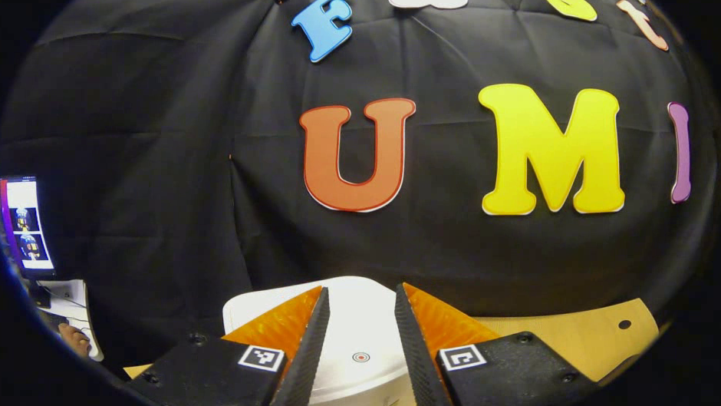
**Measured from the camera, is the spot at pixel (490, 26) farther than the spot at pixel (229, 124)? (yes/no)**
no

**Calculate the distance from the spot at pixel (229, 124) to the spot at pixel (385, 123). (Unit: centimetres)**
My estimate is 51.9 cm.

**What's farther from the viewpoint: the spot at pixel (217, 123) or the spot at pixel (567, 207)?**
The spot at pixel (217, 123) is further.

**What's the distance to the spot at pixel (385, 123) from the camera position in centimetres?**
Close to 51.9 cm.

**What is the distance between the spot at pixel (567, 207) and the spot at pixel (490, 26), measured point to point in centimetres?**
Straight line: 52.0 cm.

**Kindly provide the distance between the spot at pixel (217, 123) and the spot at pixel (450, 89). (Unit: centimetres)**
I'd say 68.3 cm.

**What depth would a depth sensor at the camera report for the spot at pixel (475, 199) in centimetres?**
Approximately 45.8 cm.

**i need the depth for the spot at pixel (450, 89)
(Unit: centimetres)**
45.5 cm from the camera.

